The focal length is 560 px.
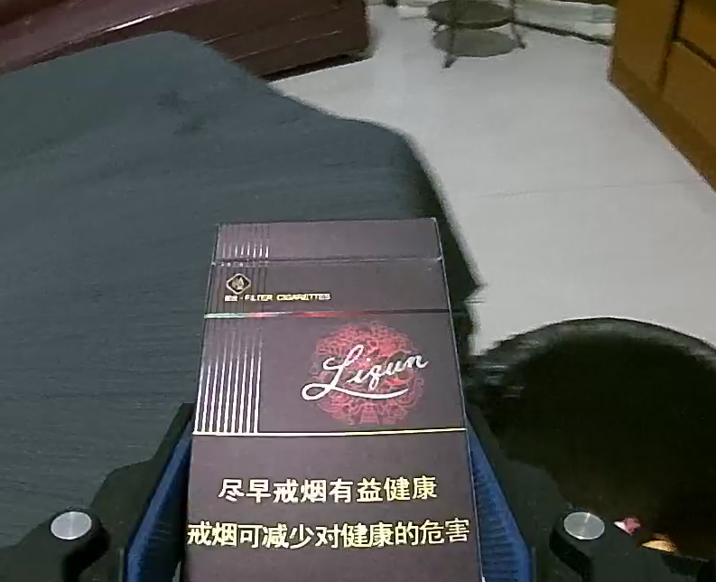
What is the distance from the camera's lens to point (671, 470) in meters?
0.32

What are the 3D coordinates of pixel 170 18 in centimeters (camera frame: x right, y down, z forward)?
(-53.2, -78.2, 139.7)

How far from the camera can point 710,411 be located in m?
0.29

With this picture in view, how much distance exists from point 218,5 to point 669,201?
1.31 metres

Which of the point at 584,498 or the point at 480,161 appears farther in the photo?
the point at 480,161

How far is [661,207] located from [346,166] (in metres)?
1.12

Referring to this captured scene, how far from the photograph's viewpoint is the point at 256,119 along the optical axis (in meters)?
0.34

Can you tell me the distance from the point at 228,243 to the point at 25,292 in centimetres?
14.1

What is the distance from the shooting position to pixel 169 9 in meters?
1.38

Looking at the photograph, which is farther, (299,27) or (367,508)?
(299,27)

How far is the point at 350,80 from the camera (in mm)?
1622

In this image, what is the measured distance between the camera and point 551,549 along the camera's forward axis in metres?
0.07

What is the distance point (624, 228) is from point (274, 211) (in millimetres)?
1044

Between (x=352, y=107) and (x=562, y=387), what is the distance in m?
1.32

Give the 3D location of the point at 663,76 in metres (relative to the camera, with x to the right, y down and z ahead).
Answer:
(0.810, -0.558, 1.231)

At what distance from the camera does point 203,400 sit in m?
0.11

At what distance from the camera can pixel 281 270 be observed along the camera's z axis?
12.8cm

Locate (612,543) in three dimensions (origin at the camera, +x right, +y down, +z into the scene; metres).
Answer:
(0.039, 0.038, 0.071)

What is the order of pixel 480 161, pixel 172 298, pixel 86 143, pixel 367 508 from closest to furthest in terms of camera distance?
pixel 367 508 → pixel 172 298 → pixel 86 143 → pixel 480 161

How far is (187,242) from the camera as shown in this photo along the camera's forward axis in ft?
0.75

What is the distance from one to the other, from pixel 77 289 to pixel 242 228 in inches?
4.71

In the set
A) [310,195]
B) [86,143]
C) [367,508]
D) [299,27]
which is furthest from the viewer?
[299,27]

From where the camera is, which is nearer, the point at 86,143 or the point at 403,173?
the point at 403,173
